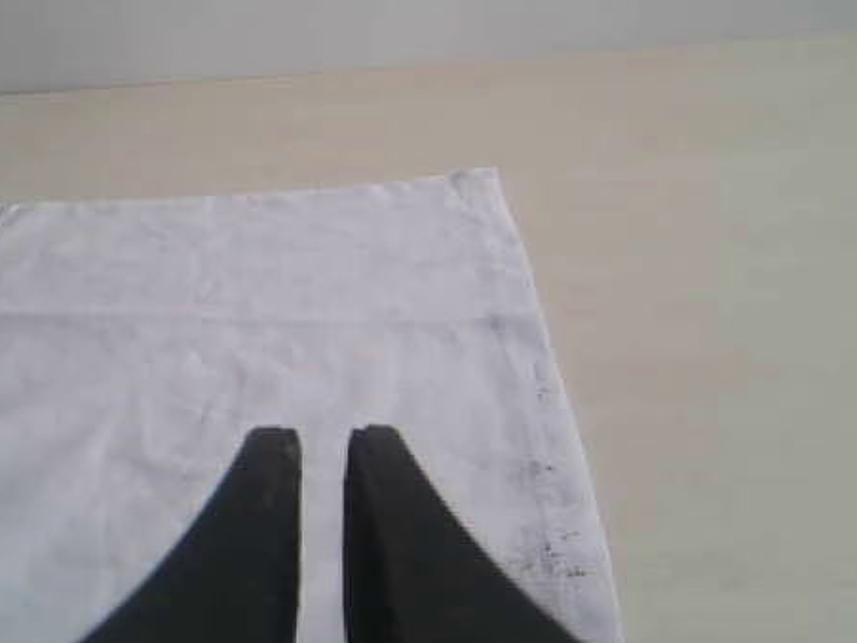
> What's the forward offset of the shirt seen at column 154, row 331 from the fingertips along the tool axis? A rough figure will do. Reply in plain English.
29 cm or so.
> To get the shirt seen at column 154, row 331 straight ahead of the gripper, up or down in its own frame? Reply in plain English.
It's down.
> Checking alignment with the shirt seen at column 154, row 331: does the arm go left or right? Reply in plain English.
From what I can see, left.
